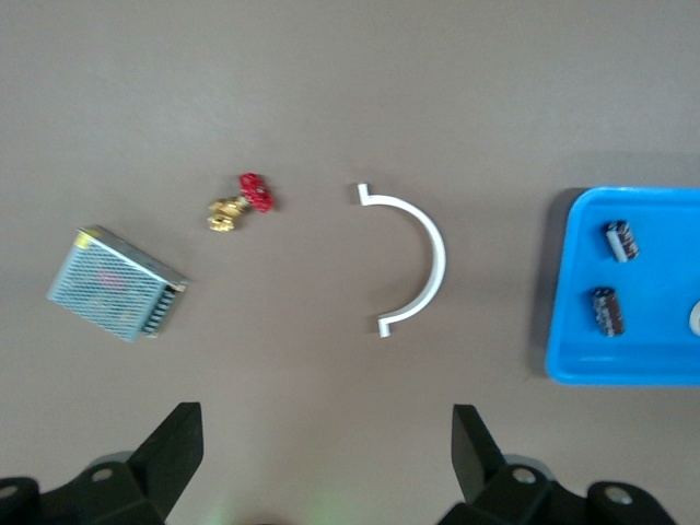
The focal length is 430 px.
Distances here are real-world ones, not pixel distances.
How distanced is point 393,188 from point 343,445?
0.378 meters

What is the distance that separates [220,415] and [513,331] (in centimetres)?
42.9

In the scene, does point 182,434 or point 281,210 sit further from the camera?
point 281,210

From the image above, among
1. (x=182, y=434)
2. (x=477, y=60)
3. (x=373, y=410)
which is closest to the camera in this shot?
(x=182, y=434)

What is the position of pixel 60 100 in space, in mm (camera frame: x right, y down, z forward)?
(-341, -195, 489)

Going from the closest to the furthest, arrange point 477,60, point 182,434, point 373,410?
point 182,434 → point 477,60 → point 373,410

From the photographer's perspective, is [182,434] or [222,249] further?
[222,249]

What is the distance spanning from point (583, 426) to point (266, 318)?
1.617 ft

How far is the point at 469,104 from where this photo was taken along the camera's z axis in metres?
0.504

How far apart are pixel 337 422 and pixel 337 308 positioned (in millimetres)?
176

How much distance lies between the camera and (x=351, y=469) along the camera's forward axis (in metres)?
0.634

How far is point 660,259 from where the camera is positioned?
56.1 cm

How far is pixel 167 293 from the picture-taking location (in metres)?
0.532

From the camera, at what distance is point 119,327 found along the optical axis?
536mm

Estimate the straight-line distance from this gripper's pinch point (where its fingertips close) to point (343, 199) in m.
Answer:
0.393

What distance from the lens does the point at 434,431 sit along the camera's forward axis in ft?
2.037

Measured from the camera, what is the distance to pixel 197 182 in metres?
0.518

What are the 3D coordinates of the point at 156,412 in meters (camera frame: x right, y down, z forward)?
(-0.280, 0.208, 0.599)

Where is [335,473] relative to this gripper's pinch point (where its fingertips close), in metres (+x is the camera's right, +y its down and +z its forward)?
(-0.017, 0.248, 0.470)

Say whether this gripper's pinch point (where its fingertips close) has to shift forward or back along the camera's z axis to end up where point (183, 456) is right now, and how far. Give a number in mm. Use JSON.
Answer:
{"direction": "back", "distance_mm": 29}

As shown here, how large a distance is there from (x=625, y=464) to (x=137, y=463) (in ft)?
2.483

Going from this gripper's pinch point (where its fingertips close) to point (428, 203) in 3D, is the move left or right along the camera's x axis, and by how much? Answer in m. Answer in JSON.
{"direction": "right", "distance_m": 0.104}

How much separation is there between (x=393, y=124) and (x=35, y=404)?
61.9 centimetres

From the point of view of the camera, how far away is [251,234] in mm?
537

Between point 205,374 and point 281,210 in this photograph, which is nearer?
point 281,210

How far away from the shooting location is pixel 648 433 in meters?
0.634

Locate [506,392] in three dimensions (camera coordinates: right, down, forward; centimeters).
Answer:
(22.1, 18.0, 60.8)
